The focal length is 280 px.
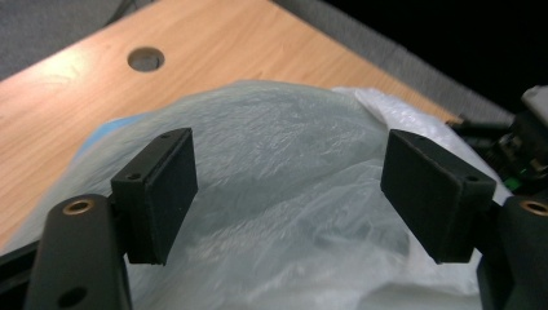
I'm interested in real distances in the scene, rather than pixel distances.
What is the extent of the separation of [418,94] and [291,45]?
22.0 cm

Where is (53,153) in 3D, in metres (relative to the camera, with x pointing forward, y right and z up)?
(0.309, -0.245, 0.002)

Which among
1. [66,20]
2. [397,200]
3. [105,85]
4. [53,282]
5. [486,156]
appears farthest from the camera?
[66,20]

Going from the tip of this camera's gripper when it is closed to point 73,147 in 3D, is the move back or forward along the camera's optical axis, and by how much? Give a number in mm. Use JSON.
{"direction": "forward", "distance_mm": 208}

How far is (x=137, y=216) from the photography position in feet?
0.24

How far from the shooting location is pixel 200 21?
45.0 centimetres

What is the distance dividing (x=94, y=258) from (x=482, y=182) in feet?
0.30

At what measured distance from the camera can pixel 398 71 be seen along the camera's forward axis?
1254 mm

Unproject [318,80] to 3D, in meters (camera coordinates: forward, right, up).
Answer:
(0.432, 0.069, 0.115)

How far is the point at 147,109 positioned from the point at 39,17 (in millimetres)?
1307

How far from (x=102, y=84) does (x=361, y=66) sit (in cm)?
38.4

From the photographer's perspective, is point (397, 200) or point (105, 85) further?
point (105, 85)

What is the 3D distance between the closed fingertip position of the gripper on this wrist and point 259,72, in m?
0.33

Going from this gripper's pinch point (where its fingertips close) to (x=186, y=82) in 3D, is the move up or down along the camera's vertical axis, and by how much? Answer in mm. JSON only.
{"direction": "up", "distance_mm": 97}

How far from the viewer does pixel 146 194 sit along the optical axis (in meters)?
0.07

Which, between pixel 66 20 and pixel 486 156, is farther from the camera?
pixel 66 20

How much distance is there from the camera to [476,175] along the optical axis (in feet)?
0.25

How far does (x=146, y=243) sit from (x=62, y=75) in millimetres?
389

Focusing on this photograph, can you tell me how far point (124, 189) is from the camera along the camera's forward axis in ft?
0.24

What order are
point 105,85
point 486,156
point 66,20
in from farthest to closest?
point 66,20
point 105,85
point 486,156

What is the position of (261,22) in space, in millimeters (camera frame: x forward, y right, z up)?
(473, -21, 225)

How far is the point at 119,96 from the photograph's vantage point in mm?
359

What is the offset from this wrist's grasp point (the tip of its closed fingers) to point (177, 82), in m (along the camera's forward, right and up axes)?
(0.277, -0.137, 0.096)

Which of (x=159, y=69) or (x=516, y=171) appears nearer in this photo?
(x=516, y=171)

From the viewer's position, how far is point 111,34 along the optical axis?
1.332ft

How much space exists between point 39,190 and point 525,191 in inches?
18.10

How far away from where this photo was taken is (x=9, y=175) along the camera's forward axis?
0.29 m
